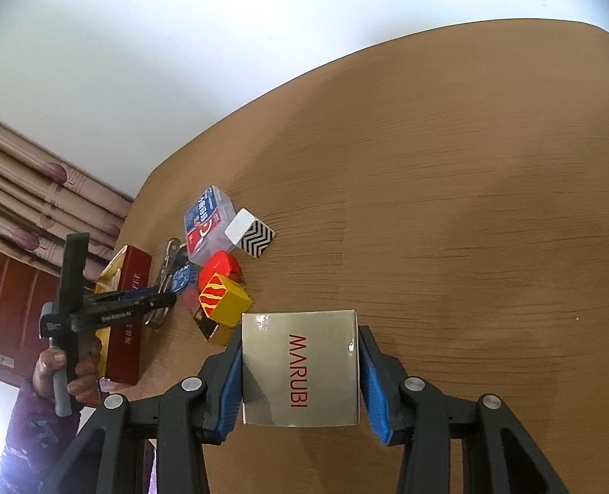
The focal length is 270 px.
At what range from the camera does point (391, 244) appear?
17.1cm

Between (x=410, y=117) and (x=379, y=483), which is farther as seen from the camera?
(x=410, y=117)

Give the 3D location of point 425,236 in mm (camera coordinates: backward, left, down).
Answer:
(-159, -75, -7)

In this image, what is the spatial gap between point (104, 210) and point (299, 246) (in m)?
1.025

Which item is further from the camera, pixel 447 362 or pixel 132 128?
pixel 132 128

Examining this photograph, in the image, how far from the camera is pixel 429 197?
0.551ft

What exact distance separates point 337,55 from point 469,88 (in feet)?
0.734

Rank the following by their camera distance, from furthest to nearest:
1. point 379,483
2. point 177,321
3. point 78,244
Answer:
point 177,321, point 78,244, point 379,483

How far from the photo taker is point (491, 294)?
4.76 inches

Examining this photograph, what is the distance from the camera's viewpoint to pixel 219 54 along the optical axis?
347mm

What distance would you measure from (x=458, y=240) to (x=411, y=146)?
89mm

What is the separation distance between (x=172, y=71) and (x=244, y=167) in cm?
28.1

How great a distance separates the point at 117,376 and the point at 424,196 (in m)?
0.404

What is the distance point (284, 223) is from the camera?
0.240 m

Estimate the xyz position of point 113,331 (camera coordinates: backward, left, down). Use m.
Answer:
(-0.298, 0.265, 0.113)

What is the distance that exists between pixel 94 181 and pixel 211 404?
1.136 metres

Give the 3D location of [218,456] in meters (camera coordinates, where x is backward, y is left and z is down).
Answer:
(-0.173, 0.072, 0.177)

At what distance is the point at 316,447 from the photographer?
13.8 cm

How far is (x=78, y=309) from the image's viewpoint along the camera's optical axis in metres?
0.207

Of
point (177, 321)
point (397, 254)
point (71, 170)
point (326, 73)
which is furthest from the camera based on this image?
point (71, 170)

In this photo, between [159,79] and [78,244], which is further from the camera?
[159,79]

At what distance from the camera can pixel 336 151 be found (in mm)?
241

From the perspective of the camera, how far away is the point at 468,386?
108 millimetres
